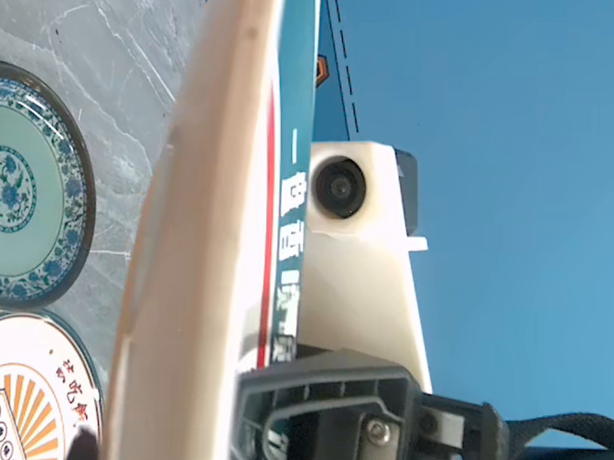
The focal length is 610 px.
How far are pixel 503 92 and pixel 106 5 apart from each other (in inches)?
17.28

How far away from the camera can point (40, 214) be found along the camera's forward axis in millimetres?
396

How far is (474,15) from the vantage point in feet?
2.433

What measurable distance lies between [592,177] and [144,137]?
1.473 ft

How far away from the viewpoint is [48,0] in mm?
466

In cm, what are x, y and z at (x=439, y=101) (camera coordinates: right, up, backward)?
(14.0, 14.2, -75.4)

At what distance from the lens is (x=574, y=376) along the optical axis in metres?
0.724

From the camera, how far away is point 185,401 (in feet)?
0.223

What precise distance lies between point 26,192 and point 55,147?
43 mm

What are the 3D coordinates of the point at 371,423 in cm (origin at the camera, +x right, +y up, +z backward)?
(1.5, -4.9, -19.7)

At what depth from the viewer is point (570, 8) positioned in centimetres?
71.4

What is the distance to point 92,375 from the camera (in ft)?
1.511

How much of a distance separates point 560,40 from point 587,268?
0.713 feet

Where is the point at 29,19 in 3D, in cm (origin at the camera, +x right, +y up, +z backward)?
(-22.1, 15.6, -44.2)

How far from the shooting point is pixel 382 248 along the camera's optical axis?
23.2cm

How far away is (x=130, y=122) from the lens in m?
0.568
